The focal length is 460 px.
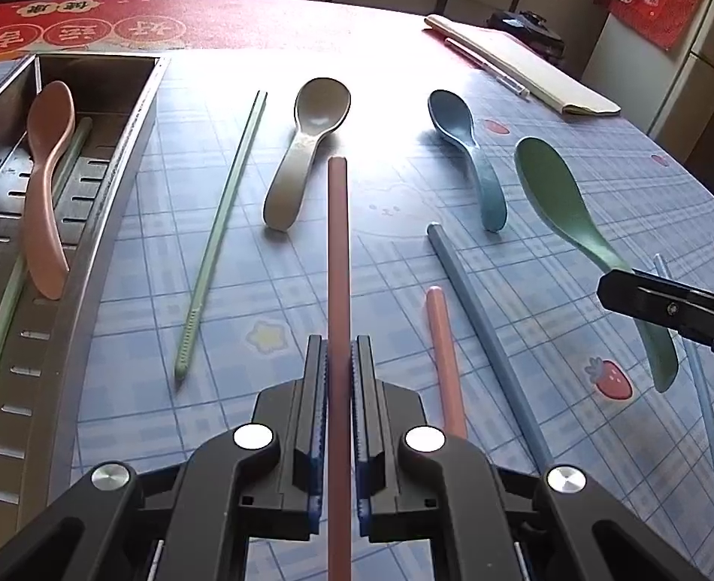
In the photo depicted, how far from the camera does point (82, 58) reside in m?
0.213

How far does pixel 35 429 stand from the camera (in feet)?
0.288

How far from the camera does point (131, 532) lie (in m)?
0.061

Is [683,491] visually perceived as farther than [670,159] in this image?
No

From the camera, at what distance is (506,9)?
145.3 centimetres

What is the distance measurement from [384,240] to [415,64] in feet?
0.972

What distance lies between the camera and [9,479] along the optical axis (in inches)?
4.18

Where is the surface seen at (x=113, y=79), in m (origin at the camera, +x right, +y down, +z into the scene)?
(-0.146, -0.122, 0.227)

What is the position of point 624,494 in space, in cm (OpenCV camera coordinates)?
(11.4, 9.0, 16.1)

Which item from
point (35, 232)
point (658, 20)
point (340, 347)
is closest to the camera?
point (340, 347)

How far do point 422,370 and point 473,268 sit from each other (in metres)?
0.074

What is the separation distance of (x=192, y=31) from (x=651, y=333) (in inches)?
17.04

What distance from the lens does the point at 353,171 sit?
0.266 m

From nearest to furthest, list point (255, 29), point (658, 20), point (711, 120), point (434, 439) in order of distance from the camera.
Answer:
point (434, 439) → point (255, 29) → point (658, 20) → point (711, 120)

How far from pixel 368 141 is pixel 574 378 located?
196 millimetres

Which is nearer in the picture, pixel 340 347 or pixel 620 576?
pixel 620 576

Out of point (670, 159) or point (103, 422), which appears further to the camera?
point (670, 159)

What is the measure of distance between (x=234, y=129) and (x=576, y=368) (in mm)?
236

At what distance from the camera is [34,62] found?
0.664ft

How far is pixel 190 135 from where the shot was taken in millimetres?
251

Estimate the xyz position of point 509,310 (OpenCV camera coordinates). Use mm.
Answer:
(74, 11, 219)

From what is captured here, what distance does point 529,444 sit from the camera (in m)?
0.169

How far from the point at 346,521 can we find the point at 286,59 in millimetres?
368
